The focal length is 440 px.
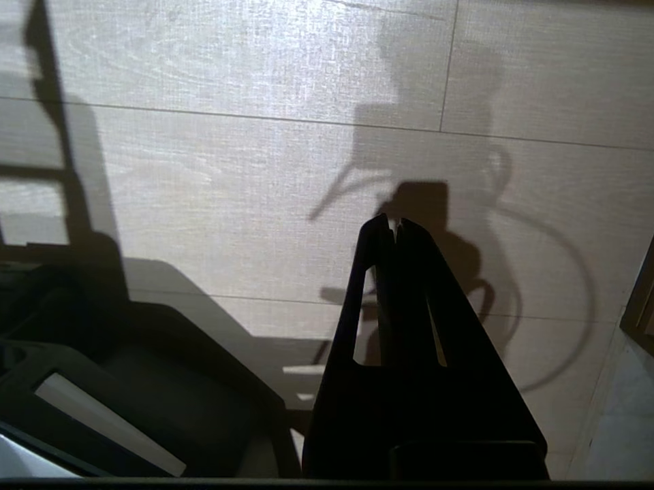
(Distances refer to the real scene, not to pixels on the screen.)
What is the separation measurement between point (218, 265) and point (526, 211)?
33.4cm

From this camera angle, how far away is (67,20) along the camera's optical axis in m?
0.413

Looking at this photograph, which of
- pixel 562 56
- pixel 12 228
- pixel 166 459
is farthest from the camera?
pixel 12 228

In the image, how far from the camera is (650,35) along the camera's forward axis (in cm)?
38.1

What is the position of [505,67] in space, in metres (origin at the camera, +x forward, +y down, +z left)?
(0.399, -0.167, -0.167)

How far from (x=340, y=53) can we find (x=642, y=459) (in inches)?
25.17

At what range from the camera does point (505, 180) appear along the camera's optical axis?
1.430 ft

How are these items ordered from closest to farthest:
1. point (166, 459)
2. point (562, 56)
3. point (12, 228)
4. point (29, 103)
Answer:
1. point (166, 459)
2. point (562, 56)
3. point (29, 103)
4. point (12, 228)

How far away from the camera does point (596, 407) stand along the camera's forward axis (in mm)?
529

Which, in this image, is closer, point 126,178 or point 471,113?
point 471,113

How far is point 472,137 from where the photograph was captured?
0.423 meters

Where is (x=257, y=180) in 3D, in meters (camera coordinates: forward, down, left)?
(0.454, -0.066, 0.069)

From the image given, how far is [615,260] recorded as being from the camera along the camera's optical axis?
458 mm

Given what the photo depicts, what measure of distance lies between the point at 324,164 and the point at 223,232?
5.15 inches

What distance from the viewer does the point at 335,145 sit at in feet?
1.431

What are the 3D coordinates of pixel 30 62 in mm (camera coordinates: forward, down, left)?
(428, -169, 273)

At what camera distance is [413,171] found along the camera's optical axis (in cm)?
43.9

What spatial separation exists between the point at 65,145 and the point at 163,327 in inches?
8.52

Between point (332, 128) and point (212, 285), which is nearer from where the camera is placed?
point (332, 128)

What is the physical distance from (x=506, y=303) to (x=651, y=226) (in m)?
0.172

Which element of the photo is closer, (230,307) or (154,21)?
(154,21)

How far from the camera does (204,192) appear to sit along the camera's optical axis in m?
0.463

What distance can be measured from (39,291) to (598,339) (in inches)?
23.36
